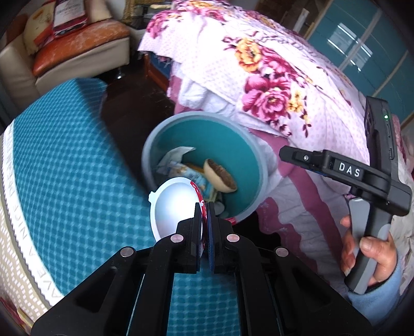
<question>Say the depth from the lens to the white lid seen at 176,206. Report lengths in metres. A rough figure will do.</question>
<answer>0.15 m.</answer>
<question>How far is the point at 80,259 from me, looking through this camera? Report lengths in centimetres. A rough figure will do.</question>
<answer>12 cm.</answer>
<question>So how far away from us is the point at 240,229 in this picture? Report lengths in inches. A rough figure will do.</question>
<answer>21 in.</answer>
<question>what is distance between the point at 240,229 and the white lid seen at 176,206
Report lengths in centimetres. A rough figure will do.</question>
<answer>46 cm.</answer>
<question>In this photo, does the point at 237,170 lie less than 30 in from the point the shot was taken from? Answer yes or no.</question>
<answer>Yes.</answer>
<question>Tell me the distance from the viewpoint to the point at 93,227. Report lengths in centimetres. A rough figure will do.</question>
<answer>14 cm.</answer>
